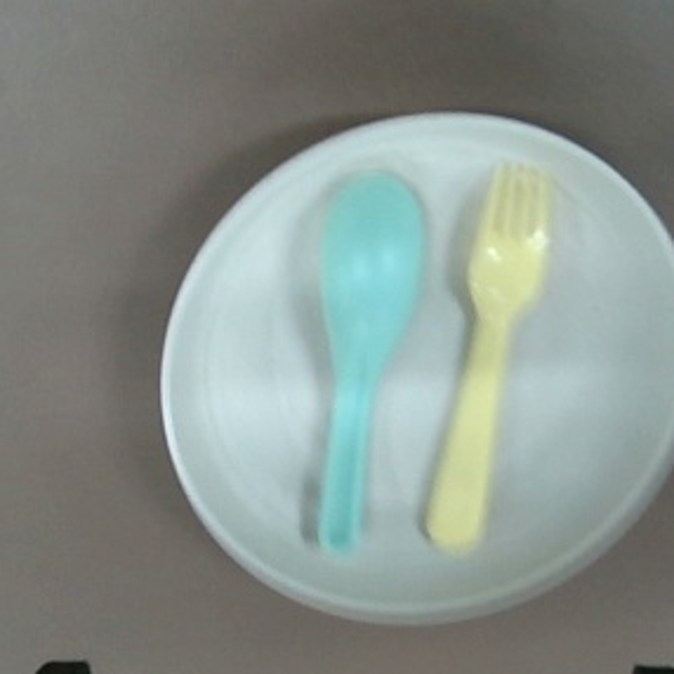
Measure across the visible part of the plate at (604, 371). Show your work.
Physical size ≈ 19.9 cm
Edge pixels: (430, 114), (430, 620)
Size in pixels = 620 - 114 = 506 px
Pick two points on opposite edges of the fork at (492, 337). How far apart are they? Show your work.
Physical size ≈ 15.8 cm
Edge pixels: (450, 552), (527, 166)
Size in pixels = √((527 - 450)² + (552 - 166)²) = 394 px
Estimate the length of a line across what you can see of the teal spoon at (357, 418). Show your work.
Physical size ≈ 15.0 cm
Edge pixels: (347, 553), (378, 173)
Size in pixels = √((378 - 347)² + (553 - 173)²) = 381 px
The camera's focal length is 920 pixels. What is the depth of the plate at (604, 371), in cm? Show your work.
Depth = focal length · physical size / size in pixels = 920 · 19.9 / 506 = 36.2 cm
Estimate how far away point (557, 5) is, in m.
0.317
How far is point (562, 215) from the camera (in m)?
0.337
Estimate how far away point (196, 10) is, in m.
0.297
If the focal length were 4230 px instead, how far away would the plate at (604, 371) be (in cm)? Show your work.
Depth = focal length · physical size / size in pixels = 4230 · 19.9 / 506 = 166.4 cm
